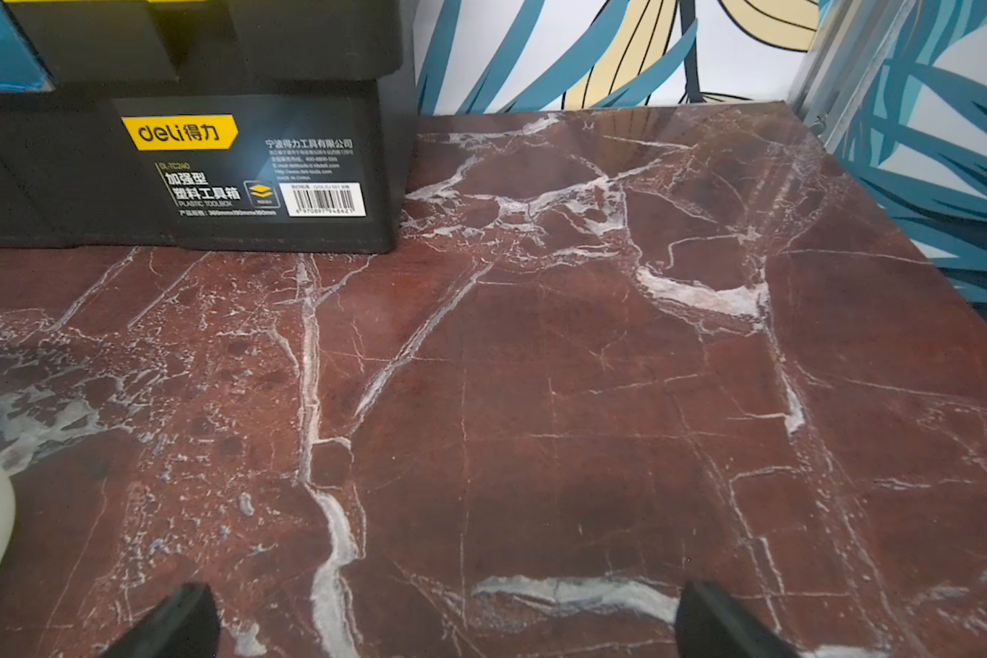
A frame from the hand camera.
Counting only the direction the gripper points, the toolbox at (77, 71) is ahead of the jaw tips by 16.0 cm.
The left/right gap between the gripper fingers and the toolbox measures 15.3 cm left.
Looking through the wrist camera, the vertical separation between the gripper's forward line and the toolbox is 8.7 cm up.
